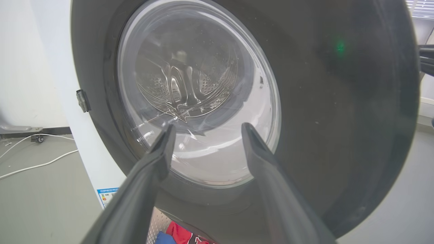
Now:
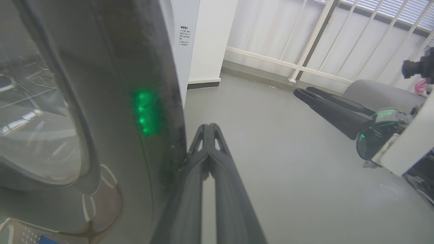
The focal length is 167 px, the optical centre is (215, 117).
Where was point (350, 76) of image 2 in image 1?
out of view
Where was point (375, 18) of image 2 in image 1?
out of view
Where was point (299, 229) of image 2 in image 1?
out of view
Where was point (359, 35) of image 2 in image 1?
out of view
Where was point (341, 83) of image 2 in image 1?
out of view
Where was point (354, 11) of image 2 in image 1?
out of view
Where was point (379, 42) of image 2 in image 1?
out of view
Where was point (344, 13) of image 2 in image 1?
out of view
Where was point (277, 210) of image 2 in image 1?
out of view
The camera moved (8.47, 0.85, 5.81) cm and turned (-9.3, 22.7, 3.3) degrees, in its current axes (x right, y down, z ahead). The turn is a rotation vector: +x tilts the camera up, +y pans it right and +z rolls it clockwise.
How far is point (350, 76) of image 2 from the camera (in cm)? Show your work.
In image 1: out of view, so can't triangulate
Depth by eye ~ 164.6 cm
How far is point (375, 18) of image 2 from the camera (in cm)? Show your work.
In image 1: out of view, so can't triangulate
Depth by eye ~ 134.0 cm
